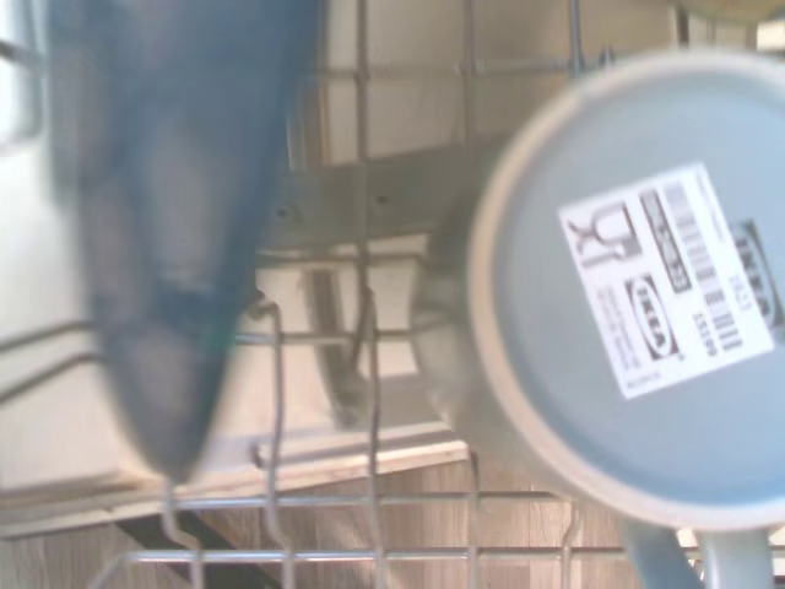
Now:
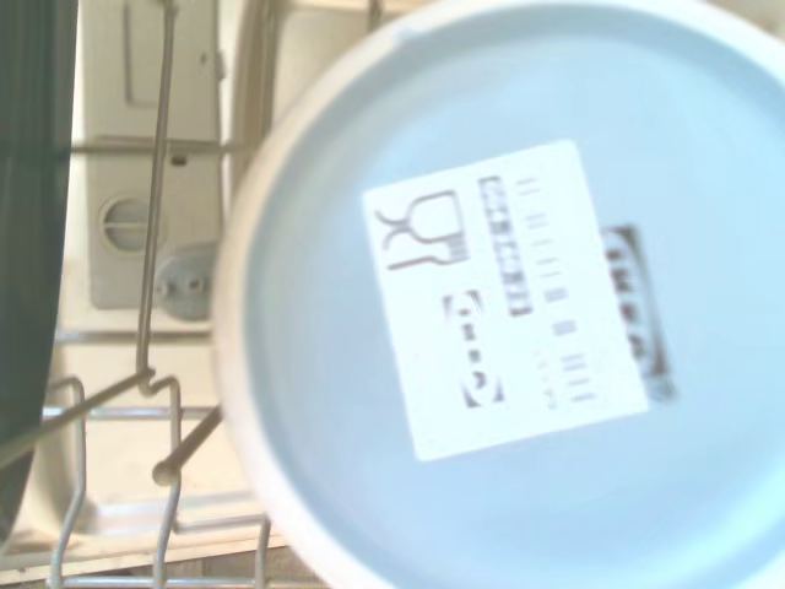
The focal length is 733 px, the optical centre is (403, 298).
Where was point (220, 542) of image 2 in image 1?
[301, 478]
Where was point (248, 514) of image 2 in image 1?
[327, 450]
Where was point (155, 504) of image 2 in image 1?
[237, 443]
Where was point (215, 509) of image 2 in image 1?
[295, 446]
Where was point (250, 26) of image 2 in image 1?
out of view
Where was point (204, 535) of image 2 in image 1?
[286, 471]
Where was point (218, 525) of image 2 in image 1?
[300, 461]
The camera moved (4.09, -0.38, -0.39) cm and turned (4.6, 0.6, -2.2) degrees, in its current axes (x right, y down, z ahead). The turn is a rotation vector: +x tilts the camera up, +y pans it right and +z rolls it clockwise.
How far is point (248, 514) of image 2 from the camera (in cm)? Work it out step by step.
Match in image 1: (327, 450)
Lens distortion: small
Corrected for the turn = (327, 450) rotated by (-4.6, -0.6, 2.2) degrees = (311, 509)
Parallax in x = 311 - 248 = 63 px
Pixels from centre = 311 - 403 = -92 px
Depth = (focal length * move right - pixels from centre * move ahead) / parallax = (733 * 4.09 - (-92) * (-0.39)) / 63 = (2997.97 - 35.88) / 63 = 2962.09 / 63 = 47.0 cm
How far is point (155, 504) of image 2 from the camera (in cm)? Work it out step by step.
Match in image 1: (237, 443)
Lens distortion: small
Corrected for the turn = (237, 443) rotated by (-4.6, -0.6, 2.2) degrees = (219, 499)
Parallax in x = 219 - 155 = 64 px
Pixels from centre = 219 - 403 = -184 px
Depth = (focal length * move right - pixels from centre * move ahead) / parallax = (733 * 4.09 - (-184) * (-0.39)) / 64 = (2997.97 - 71.76) / 64 = 2926.21 / 64 = 45.7 cm
